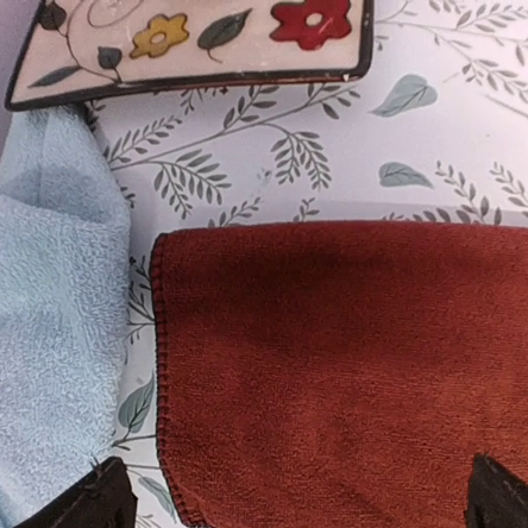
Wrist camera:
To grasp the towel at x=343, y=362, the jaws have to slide right.
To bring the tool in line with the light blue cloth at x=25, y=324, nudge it left.
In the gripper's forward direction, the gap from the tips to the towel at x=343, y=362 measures 65mm.
